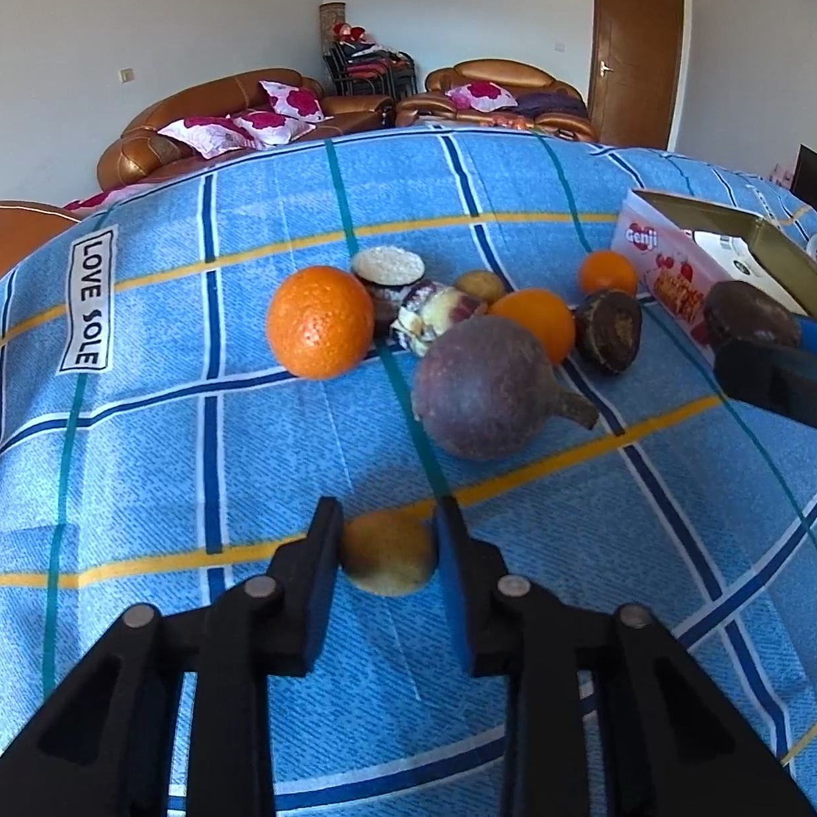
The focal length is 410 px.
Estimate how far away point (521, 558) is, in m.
0.12
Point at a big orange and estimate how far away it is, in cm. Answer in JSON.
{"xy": [321, 319], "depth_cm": 14.5}
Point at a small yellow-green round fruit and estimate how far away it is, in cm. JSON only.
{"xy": [388, 556], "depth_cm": 10.1}
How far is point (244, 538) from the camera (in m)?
0.12
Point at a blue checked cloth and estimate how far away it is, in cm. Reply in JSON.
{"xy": [155, 479], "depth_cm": 13.6}
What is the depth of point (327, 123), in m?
2.22
